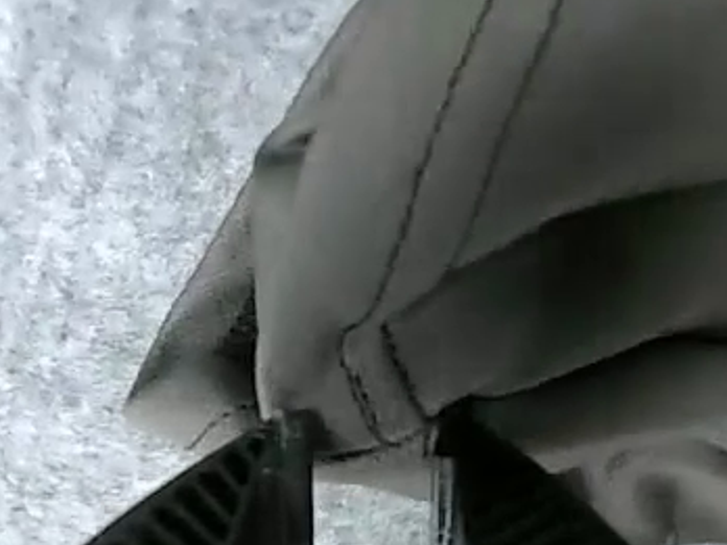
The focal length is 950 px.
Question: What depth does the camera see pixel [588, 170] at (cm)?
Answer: Approx. 13.3 centimetres.

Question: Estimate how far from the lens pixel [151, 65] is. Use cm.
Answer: Approx. 14.5 centimetres.

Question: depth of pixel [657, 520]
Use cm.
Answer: Approx. 18.5 centimetres.

